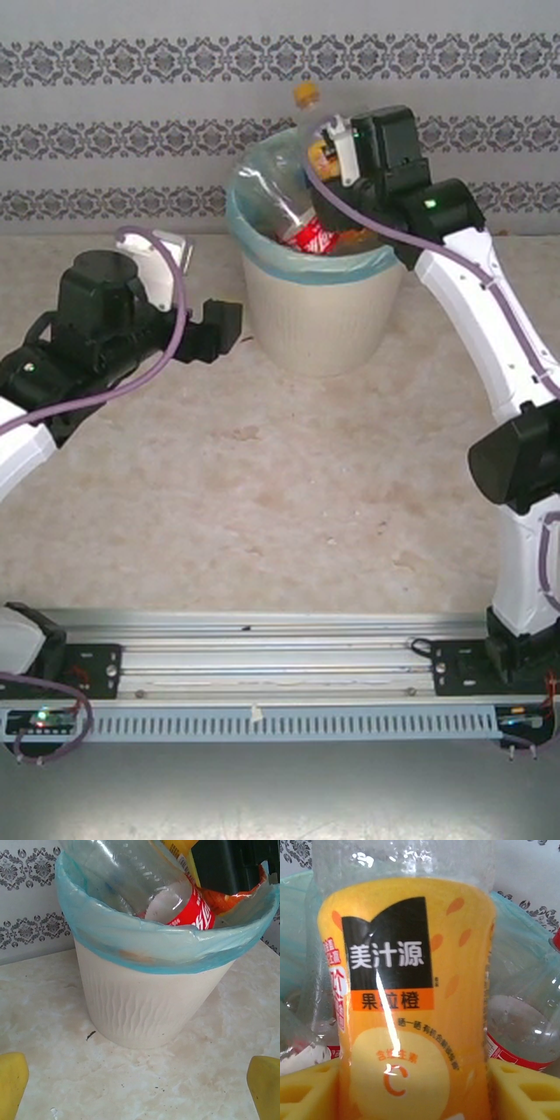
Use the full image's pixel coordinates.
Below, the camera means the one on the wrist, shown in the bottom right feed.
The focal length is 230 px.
### Estimate the gripper-frame move that brings the fingertips to the orange-labelled bottle at (x=409, y=992). Measure in m.
Left 0.002 m, up 0.043 m, back 0.015 m.

